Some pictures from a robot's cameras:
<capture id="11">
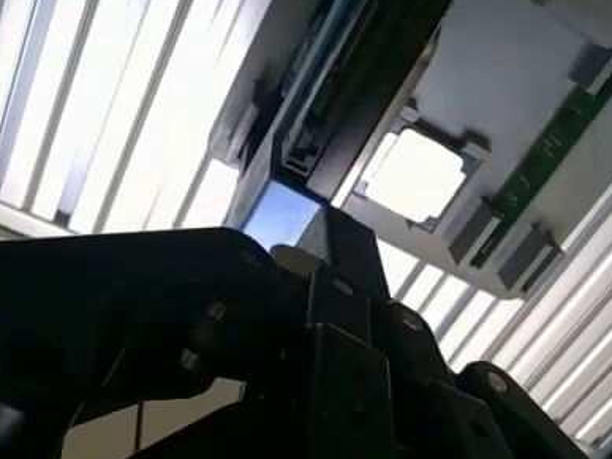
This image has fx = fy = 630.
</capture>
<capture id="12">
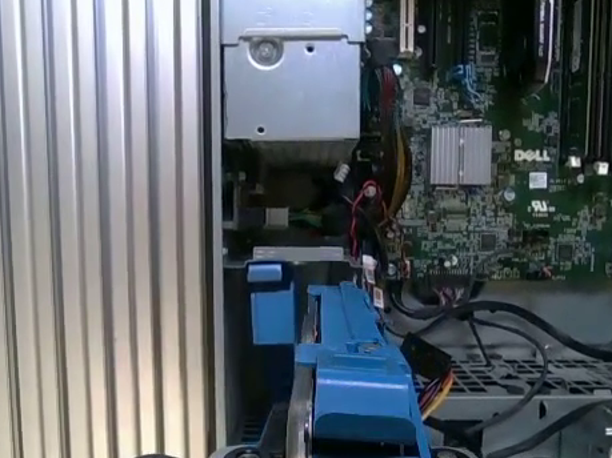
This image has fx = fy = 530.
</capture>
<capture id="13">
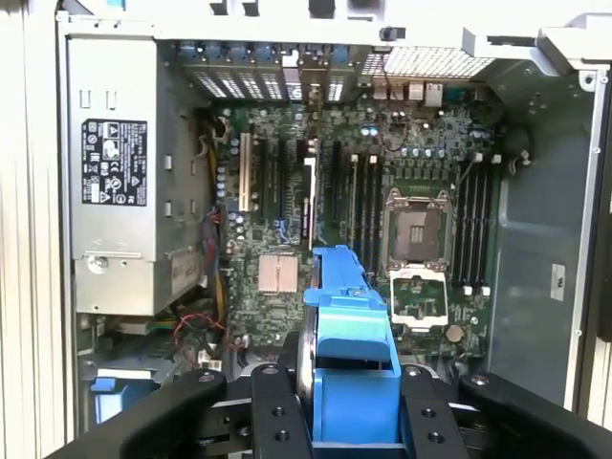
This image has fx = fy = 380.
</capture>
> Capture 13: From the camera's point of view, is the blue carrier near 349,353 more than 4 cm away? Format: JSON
{"result": true}
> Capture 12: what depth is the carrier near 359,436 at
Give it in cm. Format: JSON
{"result_cm": 10.0}
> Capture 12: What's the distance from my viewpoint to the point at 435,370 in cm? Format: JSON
{"result_cm": 23.4}
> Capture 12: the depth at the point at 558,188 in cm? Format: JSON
{"result_cm": 39.0}
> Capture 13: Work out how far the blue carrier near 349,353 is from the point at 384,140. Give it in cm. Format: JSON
{"result_cm": 35.0}
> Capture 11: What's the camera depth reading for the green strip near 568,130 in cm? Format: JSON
{"result_cm": 31.0}
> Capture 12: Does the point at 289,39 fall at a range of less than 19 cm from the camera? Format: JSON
{"result": false}
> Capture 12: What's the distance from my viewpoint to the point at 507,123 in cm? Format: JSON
{"result_cm": 38.9}
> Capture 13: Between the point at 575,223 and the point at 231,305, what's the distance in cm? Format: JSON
{"result_cm": 34.7}
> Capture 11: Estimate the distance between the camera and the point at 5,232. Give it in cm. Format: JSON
{"result_cm": 36.3}
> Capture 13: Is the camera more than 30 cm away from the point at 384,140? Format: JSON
{"result": true}
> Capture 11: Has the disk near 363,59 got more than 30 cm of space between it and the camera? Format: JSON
{"result": false}
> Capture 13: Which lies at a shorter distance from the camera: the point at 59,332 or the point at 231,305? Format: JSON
{"result": "point at 59,332"}
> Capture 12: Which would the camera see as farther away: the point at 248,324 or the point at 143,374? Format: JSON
{"result": "point at 143,374"}
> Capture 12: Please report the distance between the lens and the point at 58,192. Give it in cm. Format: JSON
{"result_cm": 41.0}
